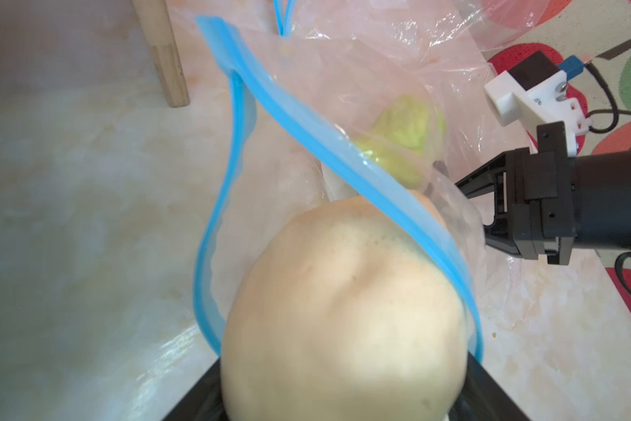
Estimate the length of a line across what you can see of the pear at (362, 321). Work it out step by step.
Actual size: about 6.5 cm
Endpoints: (227, 321), (466, 321)
Size in the image = 466 - 227 = 239 px
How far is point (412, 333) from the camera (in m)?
0.065
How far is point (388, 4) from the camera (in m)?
0.320
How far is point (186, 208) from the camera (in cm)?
18.8
